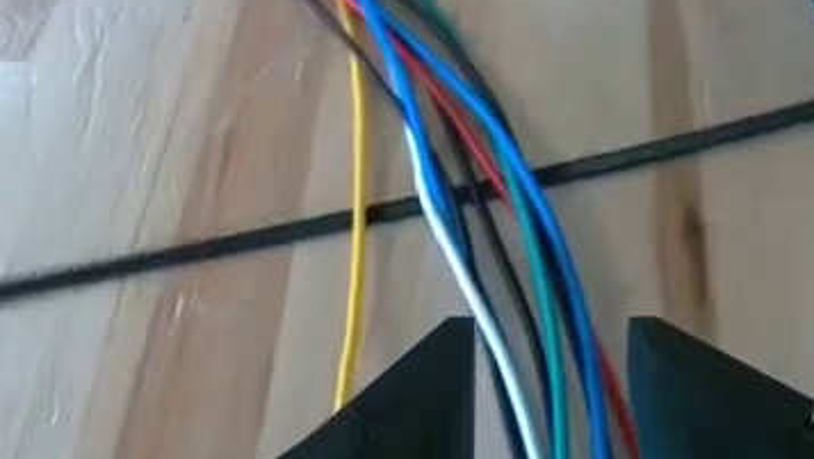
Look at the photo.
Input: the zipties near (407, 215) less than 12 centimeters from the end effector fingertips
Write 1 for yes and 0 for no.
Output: 1
